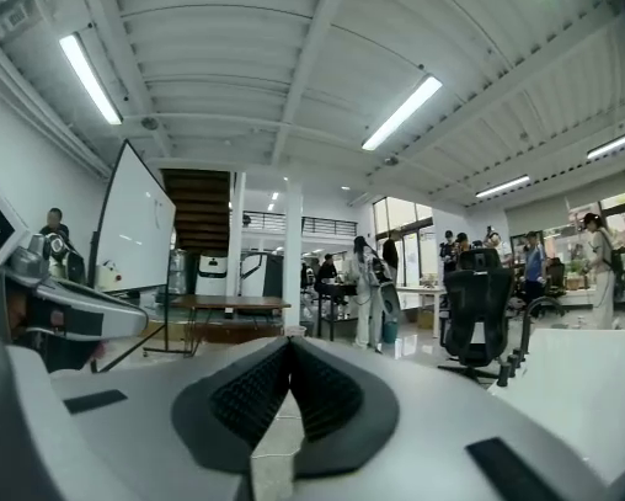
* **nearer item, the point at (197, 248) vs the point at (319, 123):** point at (319, 123)
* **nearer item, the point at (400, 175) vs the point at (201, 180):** point at (201, 180)
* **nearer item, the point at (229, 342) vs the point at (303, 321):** point at (229, 342)
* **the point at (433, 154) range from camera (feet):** 8.8
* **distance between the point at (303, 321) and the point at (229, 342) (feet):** 3.7
